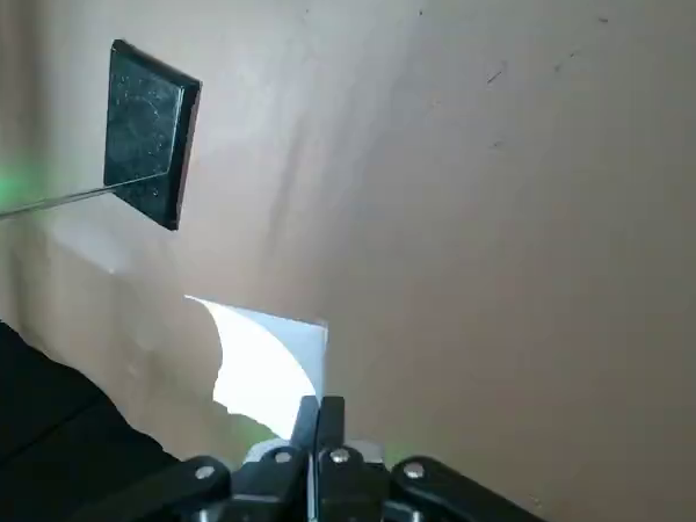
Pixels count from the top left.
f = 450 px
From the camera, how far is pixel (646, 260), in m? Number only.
0.380

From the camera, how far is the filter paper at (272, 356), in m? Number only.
0.245

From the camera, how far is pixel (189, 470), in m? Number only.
0.101

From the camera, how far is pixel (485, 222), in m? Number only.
0.430

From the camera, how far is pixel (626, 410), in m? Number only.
0.434

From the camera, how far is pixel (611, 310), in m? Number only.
0.407

